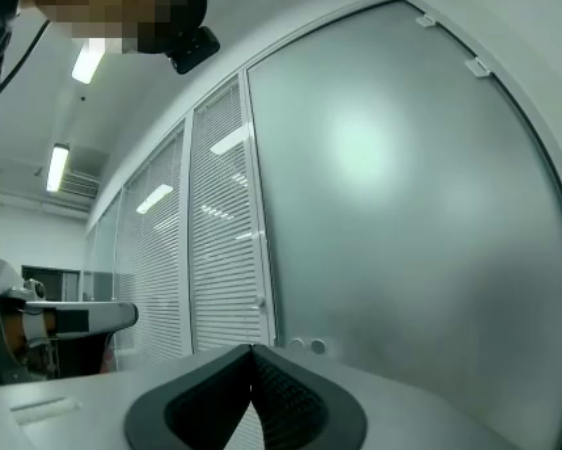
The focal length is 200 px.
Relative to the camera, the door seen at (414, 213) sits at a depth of 0.410 meters.
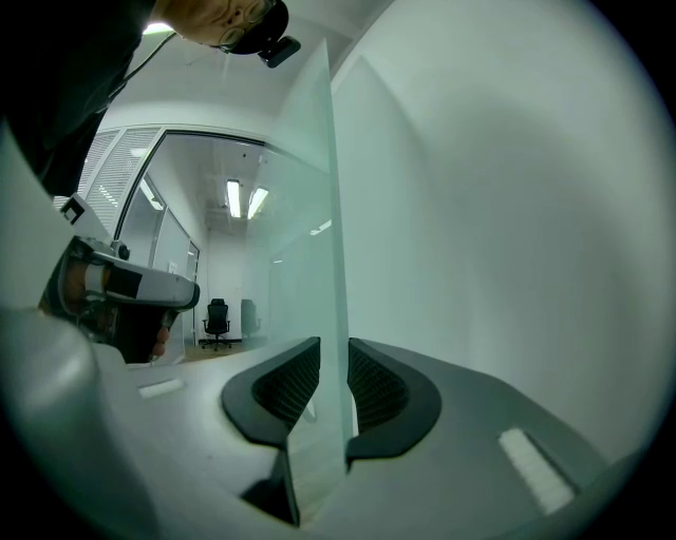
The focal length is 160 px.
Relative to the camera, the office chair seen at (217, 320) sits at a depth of 2.526 meters.
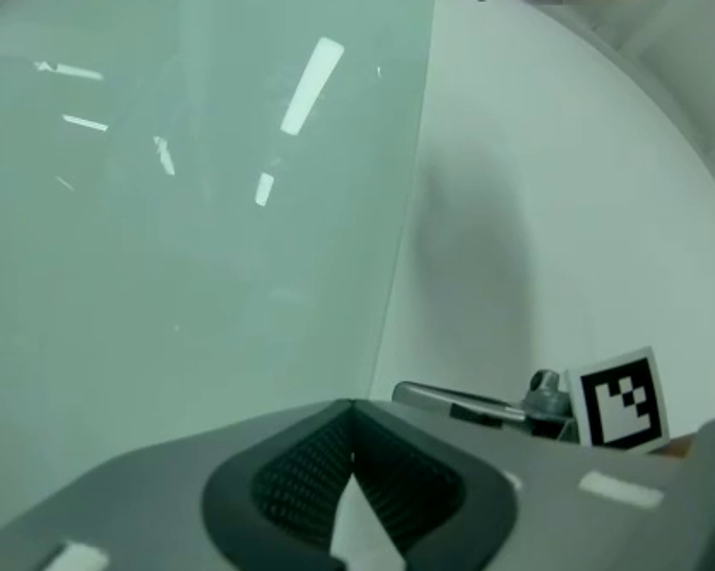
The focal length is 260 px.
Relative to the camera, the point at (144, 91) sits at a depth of 0.295 meters.
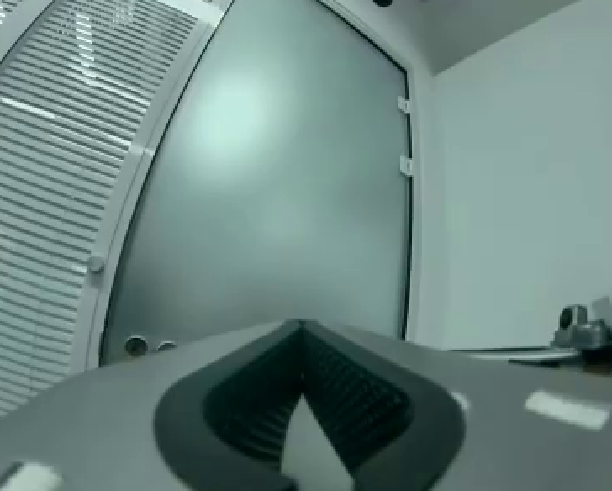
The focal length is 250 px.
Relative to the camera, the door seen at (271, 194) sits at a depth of 0.559 meters.
